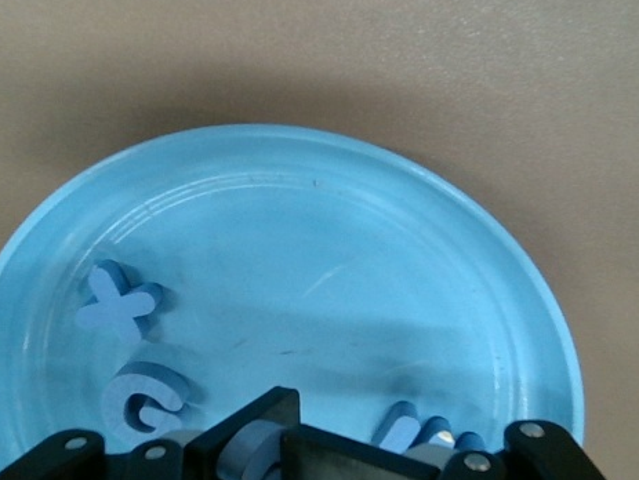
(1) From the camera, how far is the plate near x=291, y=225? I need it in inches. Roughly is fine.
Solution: Around 7 inches.
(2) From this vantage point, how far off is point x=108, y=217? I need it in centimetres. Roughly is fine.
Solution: Maybe 17 centimetres.
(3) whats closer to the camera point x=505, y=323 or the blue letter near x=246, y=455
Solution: It's the blue letter near x=246, y=455.
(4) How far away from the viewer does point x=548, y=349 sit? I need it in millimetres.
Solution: 159 millimetres, roughly.
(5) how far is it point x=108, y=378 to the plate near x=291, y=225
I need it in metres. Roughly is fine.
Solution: About 0.09 metres.
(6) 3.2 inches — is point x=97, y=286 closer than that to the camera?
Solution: No.
